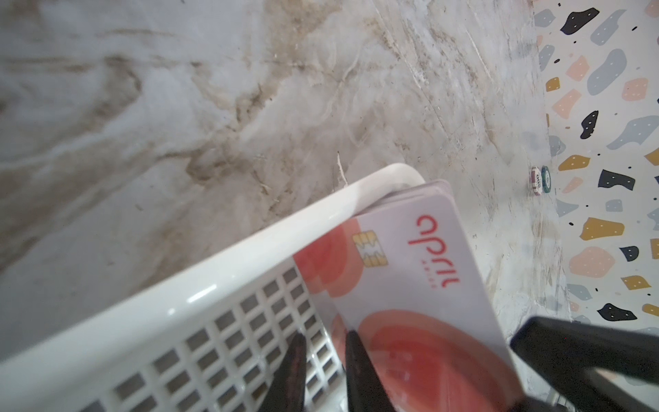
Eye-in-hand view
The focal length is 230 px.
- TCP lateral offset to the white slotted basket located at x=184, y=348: Left: 4.5 cm.
